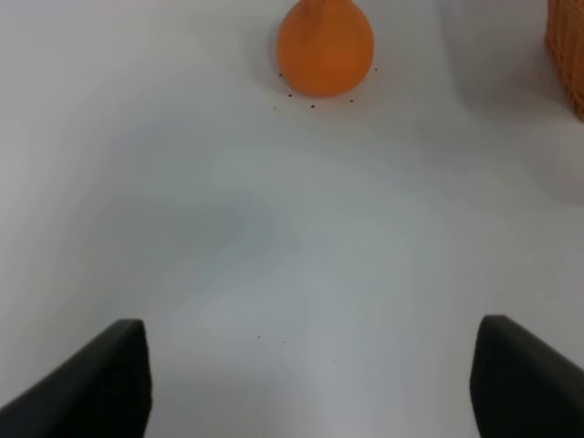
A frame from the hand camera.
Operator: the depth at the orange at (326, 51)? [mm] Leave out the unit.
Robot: 429
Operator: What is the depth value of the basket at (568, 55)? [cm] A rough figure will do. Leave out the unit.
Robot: 44
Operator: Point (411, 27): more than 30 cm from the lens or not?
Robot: yes
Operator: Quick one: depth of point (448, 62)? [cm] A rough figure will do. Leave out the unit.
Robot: 49
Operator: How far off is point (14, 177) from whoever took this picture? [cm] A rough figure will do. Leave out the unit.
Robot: 43
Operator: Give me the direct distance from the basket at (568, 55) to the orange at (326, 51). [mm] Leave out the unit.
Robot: 191
